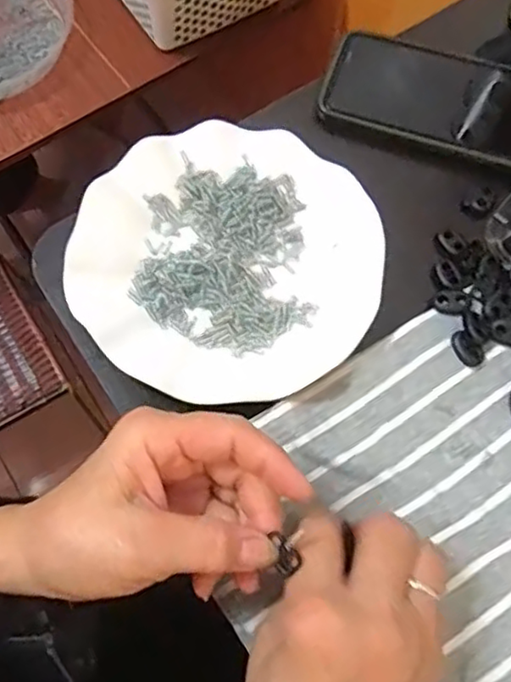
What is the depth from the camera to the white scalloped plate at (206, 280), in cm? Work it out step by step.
Edge pixels: (62, 263), (386, 263)
Real size parallel to the image plane ≈ 19.8 cm
Size in pixels = 386 − 62 = 324 px
Focal length ≈ 640 px
Depth = focal length × real size ÷ size in pixels = 640 × 19.8 ÷ 324 = 39.1 cm
